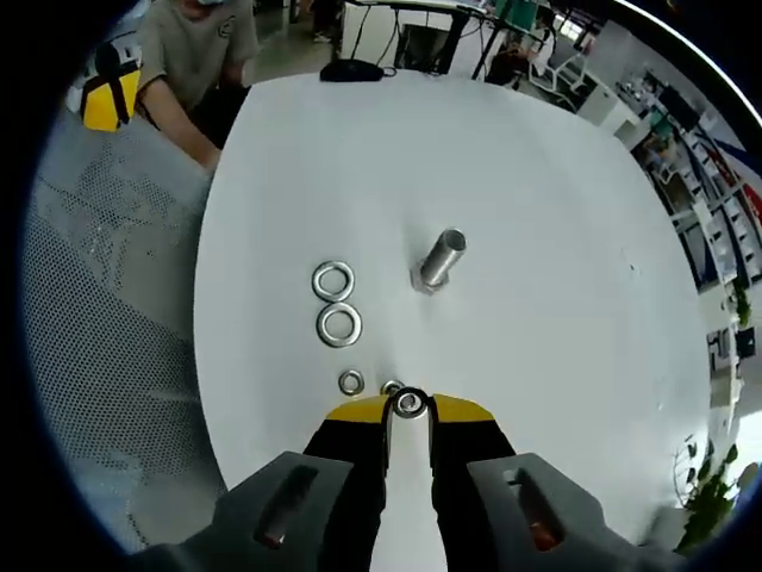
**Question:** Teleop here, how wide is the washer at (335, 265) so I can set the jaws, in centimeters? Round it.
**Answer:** 3

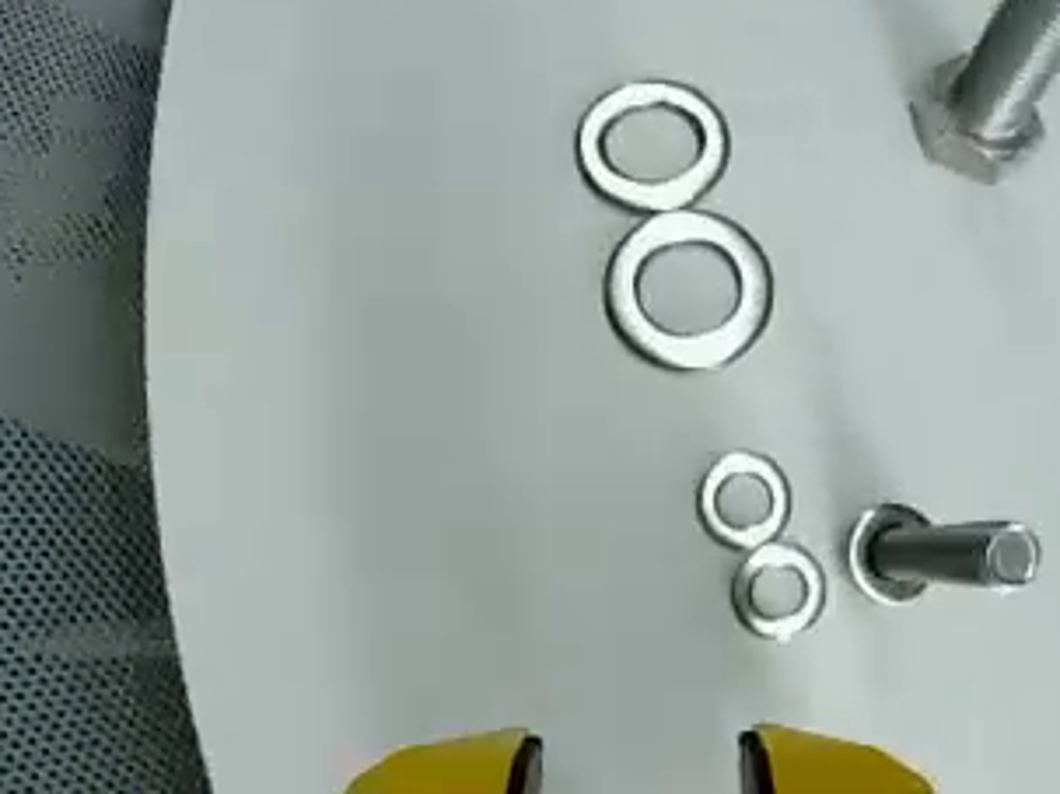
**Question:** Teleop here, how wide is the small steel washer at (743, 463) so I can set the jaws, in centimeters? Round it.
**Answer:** 2

